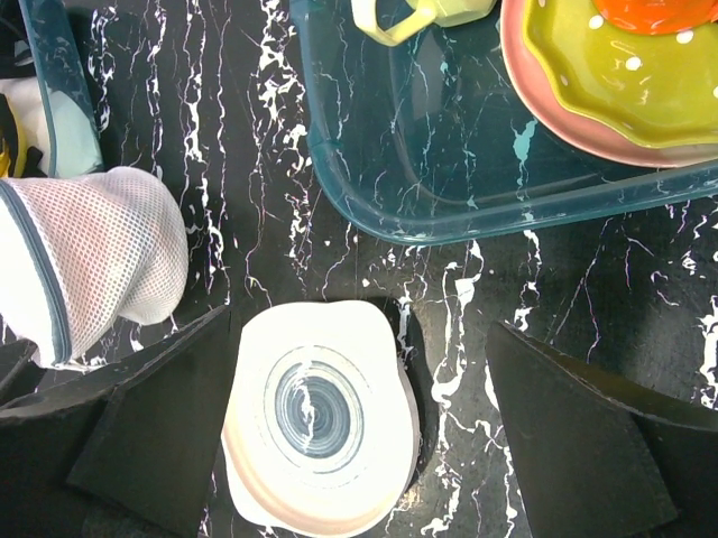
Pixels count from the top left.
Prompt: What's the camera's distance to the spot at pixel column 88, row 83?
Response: 20.9 in.

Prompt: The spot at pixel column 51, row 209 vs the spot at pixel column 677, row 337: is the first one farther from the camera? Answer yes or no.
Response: Yes.

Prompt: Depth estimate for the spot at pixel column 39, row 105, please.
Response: 18.8 in.

